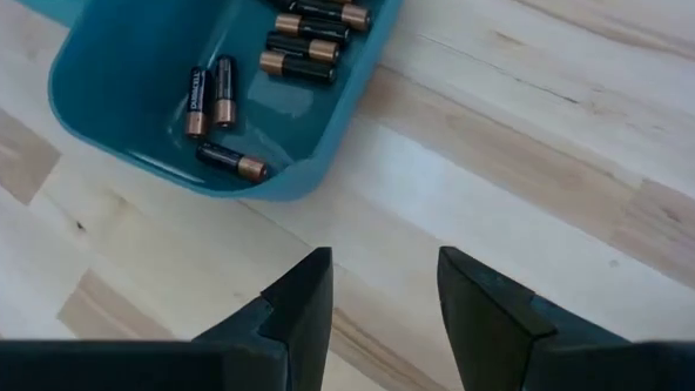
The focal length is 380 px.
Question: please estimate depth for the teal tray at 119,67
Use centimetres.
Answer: 22.5 cm.

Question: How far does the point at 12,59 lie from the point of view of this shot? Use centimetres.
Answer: 30.7 cm.

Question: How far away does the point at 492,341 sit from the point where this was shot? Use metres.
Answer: 0.071 m.

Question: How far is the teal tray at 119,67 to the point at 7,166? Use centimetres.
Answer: 14.7 cm.

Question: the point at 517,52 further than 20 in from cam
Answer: No.

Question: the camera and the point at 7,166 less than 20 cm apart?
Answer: No.

